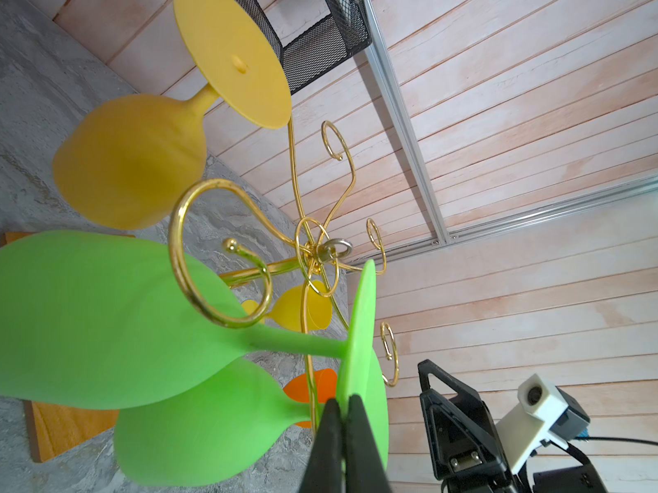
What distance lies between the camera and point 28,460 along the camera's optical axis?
0.904ft

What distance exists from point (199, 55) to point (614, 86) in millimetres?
752

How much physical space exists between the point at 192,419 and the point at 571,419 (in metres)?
0.316

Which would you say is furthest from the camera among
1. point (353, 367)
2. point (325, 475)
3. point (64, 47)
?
point (64, 47)

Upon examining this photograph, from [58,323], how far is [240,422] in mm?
104

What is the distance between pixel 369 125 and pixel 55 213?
511 mm

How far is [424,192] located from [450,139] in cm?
13.5

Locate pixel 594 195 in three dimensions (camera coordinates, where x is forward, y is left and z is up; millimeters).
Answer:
(742, -751, 135)

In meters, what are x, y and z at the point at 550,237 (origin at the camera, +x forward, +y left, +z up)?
(0.779, -0.652, 0.025)

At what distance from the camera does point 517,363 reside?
72.1cm

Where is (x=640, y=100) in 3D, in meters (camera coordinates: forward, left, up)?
(0.535, -0.635, 0.279)

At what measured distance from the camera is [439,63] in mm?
482

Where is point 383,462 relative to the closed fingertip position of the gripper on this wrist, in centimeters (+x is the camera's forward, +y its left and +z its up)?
(5.3, -2.5, -5.8)

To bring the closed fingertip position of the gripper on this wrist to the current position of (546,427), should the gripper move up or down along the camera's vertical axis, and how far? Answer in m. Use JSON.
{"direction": "down", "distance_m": 0.106}

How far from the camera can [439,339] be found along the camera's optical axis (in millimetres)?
839

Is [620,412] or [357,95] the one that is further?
[620,412]

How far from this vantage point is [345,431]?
77mm

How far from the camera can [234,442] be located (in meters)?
0.167

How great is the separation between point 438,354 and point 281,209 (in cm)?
62.1

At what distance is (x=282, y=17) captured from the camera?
1.364ft

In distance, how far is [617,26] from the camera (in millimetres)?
437

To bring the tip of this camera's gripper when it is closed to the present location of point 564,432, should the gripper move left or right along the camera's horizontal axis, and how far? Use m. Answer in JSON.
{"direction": "right", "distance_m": 0.215}

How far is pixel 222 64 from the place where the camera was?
0.153 meters

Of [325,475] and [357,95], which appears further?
[357,95]

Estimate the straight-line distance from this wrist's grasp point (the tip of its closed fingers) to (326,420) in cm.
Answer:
1.6

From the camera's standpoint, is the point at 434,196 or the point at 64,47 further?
the point at 434,196

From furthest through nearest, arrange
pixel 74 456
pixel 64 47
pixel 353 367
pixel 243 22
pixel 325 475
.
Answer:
pixel 64 47 → pixel 74 456 → pixel 243 22 → pixel 353 367 → pixel 325 475
